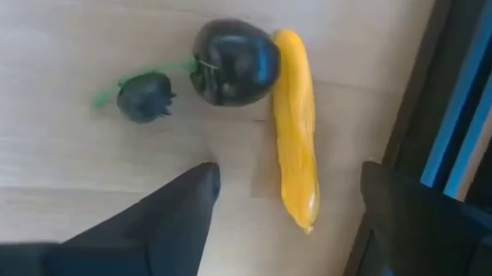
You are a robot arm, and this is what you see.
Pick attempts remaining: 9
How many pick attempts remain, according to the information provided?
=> There are 9 pick attempts remaining.
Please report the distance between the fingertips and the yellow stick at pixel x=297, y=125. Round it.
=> Approximately 0.02m
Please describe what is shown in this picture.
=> The picture shows two dark, round fruit-like items, one larger than the other, and a long yellow pepper-like item on a pale wooden surface, with black gripper fingers at the bottom and a dark object with blue strips on the right.
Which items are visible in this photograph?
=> Visible are two dark, round fruit-like items, a green stem, a long yellow pepper-like item, black gripper fingers, a pale wooden surface and a dark object with blue strips.
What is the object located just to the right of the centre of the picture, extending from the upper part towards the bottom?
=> A long, yellow, pepper-like item
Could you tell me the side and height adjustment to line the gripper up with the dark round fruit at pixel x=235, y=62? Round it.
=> 0.02m to the left / 0.04m up
